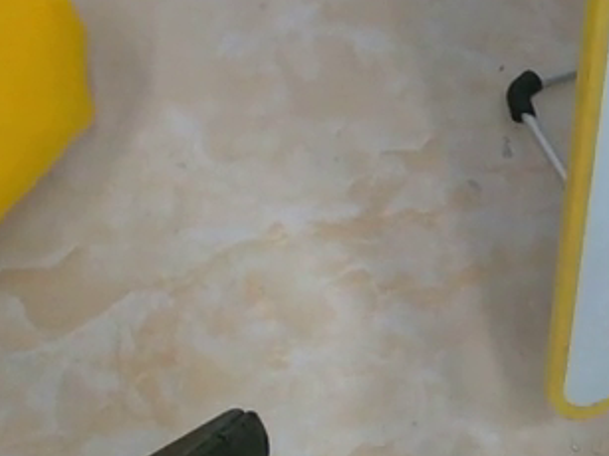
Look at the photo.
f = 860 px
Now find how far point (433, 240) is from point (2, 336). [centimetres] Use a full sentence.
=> The estimated distance from point (433, 240) to point (2, 336) is 16.1 cm.
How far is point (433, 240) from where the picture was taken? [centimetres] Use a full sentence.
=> Point (433, 240) sits 35.6 cm from the camera.
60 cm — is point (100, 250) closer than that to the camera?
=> Yes
